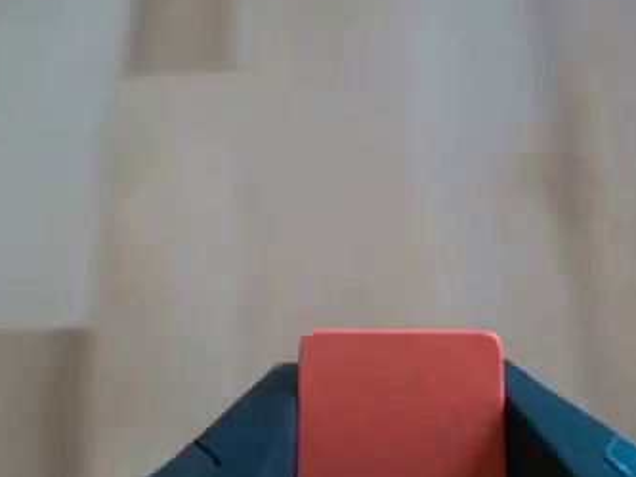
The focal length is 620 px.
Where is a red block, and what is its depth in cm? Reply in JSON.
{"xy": [400, 397], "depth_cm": 8.6}
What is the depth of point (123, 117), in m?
0.17
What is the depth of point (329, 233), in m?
0.16
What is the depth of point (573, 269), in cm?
15.5
